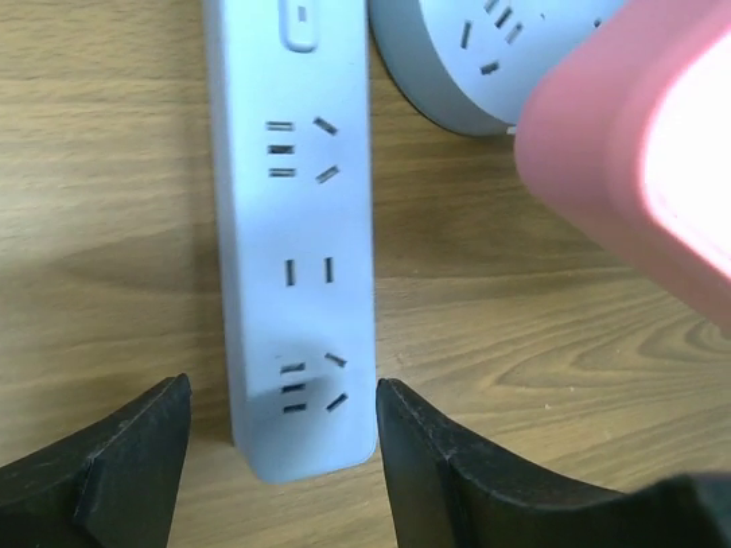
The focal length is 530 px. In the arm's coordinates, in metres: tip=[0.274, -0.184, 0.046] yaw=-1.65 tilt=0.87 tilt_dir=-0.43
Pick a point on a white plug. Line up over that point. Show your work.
White plug: at (287, 59)
Going straight down, the gripper lands at: (272, 382)
Offset right in the image ≈ 0.004 m
Offset up in the image ≈ 0.092 m
Image right, in the arm's axes = (cos(yaw), sin(yaw)) = (cos(-1.65), sin(-1.65)) = (-0.079, -0.997)
Image up, in the arm's axes = (-sin(yaw), cos(yaw)) = (0.997, -0.079)
Move = offset right · image right + offset up · image up = 0.004 · (-0.079, -0.997) + 0.092 · (0.997, -0.079) = (0.091, -0.011) m
New position = tip + move = (0.274, -0.184) + (0.091, -0.011) = (0.365, -0.195) m
Distance to move = √(0.091² + (-0.011)²) = 0.092 m
Lined up to begin with (within 0.02 m)? 0.092 ≥ 0.02, so no
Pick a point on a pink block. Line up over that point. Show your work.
Pink block: at (625, 135)
Going straight down, the gripper lands at: (272, 382)
Offset right in the image ≈ 0.022 m
Offset up in the image ≈ 0.050 m
Image right, in the arm's axes = (cos(yaw), sin(yaw)) = (cos(-1.65), sin(-1.65)) = (-0.079, -0.997)
Image up, in the arm's axes = (-sin(yaw), cos(yaw)) = (0.997, -0.079)
Move = offset right · image right + offset up · image up = 0.022 · (-0.079, -0.997) + 0.050 · (0.997, -0.079) = (0.048, -0.026) m
New position = tip + move = (0.274, -0.184) + (0.048, -0.026) = (0.322, -0.210) m
Distance to move = √(0.048² + (-0.026)²) = 0.055 m
Lined up to begin with (within 0.02 m)? 0.055 ≥ 0.02, so no
